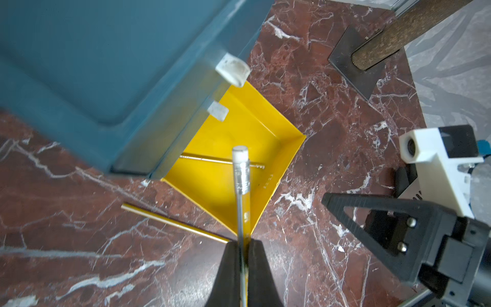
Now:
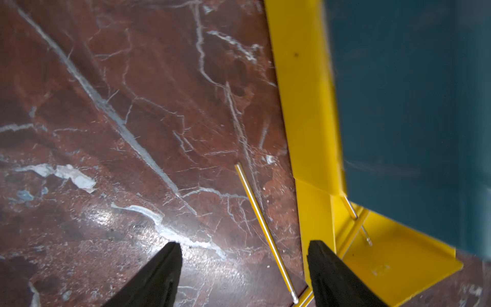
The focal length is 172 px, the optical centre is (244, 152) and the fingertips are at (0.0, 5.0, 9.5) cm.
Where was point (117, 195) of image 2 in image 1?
[56, 290]
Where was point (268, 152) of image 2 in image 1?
[141, 180]
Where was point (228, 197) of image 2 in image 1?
[135, 228]
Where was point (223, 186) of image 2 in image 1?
[126, 225]
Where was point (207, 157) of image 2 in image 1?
[100, 218]
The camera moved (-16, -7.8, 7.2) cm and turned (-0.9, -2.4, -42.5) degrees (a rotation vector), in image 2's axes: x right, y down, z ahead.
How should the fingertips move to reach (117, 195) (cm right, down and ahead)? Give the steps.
Same point in image 1: (56, 290)
Lens distortion: small, but non-square pixels can throw off triangulation
Depth by eye ~ 15.9 cm
Right of the camera ~ -11.7 cm
Down from the camera ~ 3.7 cm
Offset = (right, down, depth) - fingertips = (-11.7, 3.7, 15.9) - (0.0, 5.0, 9.5) = (-11.7, -1.3, 6.4) cm
Between the fingers? no
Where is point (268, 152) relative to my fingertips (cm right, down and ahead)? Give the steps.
Same point in image 1: (141, 180)
Lens distortion: small
Without the rotation = (141, 180) rotated by (0.9, 2.4, 42.5) degrees = (159, 104)
Parallax in x = 159 - 268 = -109 px
Pixels from centre = 159 - 244 = -85 px
Depth = (focal length * move right - pixels from centre * move ahead) / parallax = (172 * (-16) - (-85) * 7.2) / (-109) = (-2752 - (-612)) / (-109) = -2140 / (-109) = 19.6 cm
Right of the camera = (x - centre x) * depth / focal length = (268 - 244) * 19.6 / 172 = 2.7 cm
Down from the camera = (y - centre y) * depth / focal length = (152 - 152) * 19.6 / 172 = 0.0 cm
Offset = (right, down, depth) - fingertips = (2.7, 0.0, 19.6) - (0.0, 5.0, 9.5) = (2.7, -5.0, 10.1) cm
Between the fingers? no
